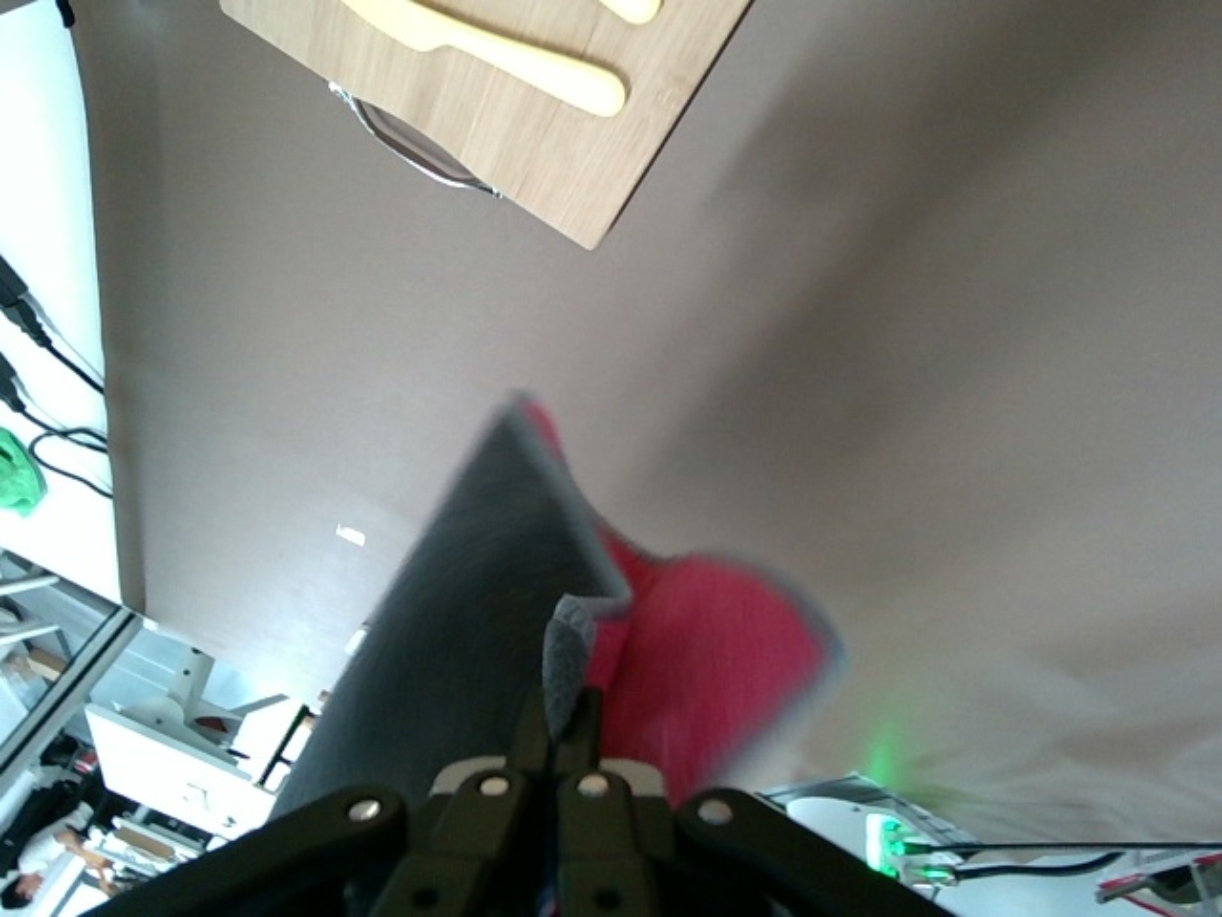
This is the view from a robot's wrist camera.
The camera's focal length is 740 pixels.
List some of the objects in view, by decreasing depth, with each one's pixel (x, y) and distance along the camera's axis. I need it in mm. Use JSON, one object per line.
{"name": "green object", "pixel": [877, 828], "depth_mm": 976}
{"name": "green object", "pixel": [23, 486], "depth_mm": 960}
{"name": "black power cable", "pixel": [86, 438], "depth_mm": 838}
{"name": "black power cable", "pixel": [14, 304], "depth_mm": 667}
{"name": "wooden cutting board", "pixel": [575, 170], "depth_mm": 408}

